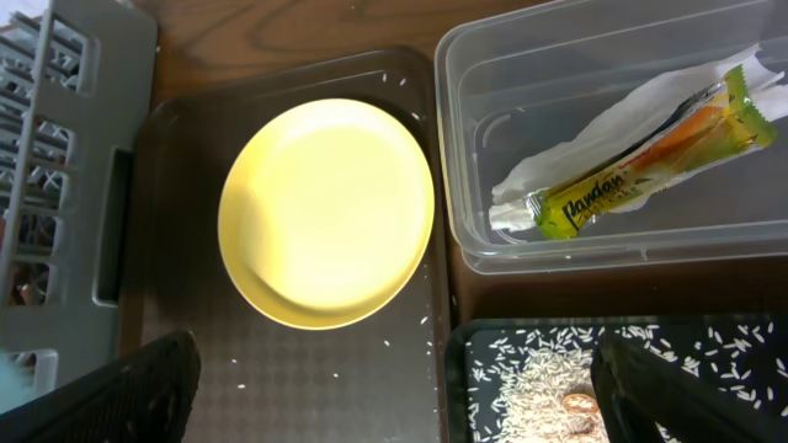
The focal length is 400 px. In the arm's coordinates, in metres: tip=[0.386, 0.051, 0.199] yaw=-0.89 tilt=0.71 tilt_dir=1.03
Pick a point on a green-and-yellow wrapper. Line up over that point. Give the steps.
Green-and-yellow wrapper: at (715, 129)
Where the gripper would land: (472, 330)
Offset right in the image ≈ 0.145 m
Offset up in the image ≈ 0.113 m
Image right, in the arm's axes = (cos(yaw), sin(yaw)) = (cos(-0.89), sin(-0.89)) = (0.629, -0.777)
Image up, in the arm's axes = (-sin(yaw), cos(yaw)) = (0.777, 0.629)
Move = offset right × image right + offset up × image up = 0.145 × (0.629, -0.777) + 0.113 × (0.777, 0.629) = (0.179, -0.042) m
New position = tip + move = (0.386, 0.051) + (0.179, -0.042) = (0.565, 0.009) m
Distance to move = √(0.179² + (-0.042)²) = 0.184 m
Lined up already (within 0.02 m)? 0.184 ≥ 0.02, so no
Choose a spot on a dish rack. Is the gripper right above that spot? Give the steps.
Dish rack: at (78, 51)
Where the gripper would land: (472, 330)
Offset right in the image ≈ -0.339 m
Offset up in the image ≈ 0.244 m
Image right, in the arm's axes = (cos(yaw), sin(yaw)) = (cos(-0.89), sin(-0.89)) = (0.629, -0.777)
Image up, in the arm's axes = (-sin(yaw), cos(yaw)) = (0.777, 0.629)
Move = offset right × image right + offset up × image up = -0.339 × (0.629, -0.777) + 0.244 × (0.777, 0.629) = (-0.024, 0.417) m
New position = tip + move = (0.386, 0.051) + (-0.024, 0.417) = (0.362, 0.468) m
Distance to move = √((-0.024)² + 0.417²) = 0.418 m
Lined up (within 0.02 m)? 0.418 ≥ 0.02, so no
